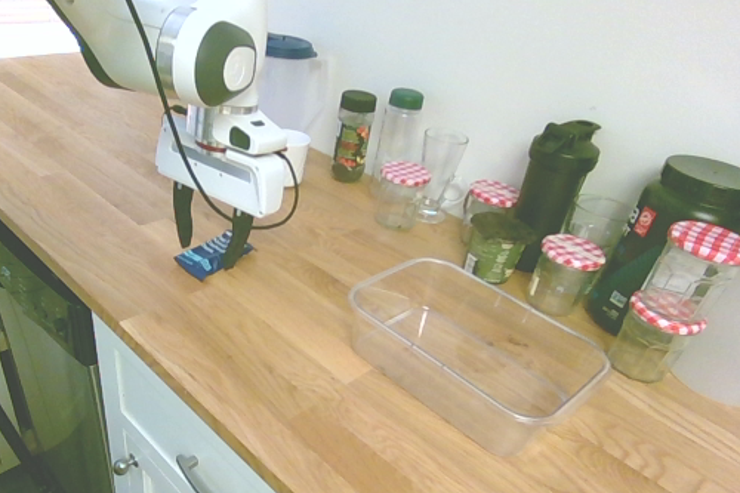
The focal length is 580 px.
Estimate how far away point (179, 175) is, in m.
0.79
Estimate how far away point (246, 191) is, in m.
0.73
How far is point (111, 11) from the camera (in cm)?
59.0
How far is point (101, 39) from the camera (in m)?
0.59
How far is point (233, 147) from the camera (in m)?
0.70
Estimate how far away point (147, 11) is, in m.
0.59
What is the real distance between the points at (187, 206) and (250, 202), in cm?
12.7
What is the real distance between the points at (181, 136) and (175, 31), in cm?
19.4
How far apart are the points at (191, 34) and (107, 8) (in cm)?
9.3
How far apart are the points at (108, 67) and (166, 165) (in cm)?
19.1
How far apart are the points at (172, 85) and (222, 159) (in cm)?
14.7
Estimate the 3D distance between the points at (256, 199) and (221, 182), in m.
0.06
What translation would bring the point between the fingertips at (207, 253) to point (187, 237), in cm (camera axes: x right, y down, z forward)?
-3.2, -2.5, 0.9
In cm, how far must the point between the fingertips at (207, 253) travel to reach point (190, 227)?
4.8
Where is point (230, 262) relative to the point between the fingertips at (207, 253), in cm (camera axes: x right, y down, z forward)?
3.5, 1.6, -3.2
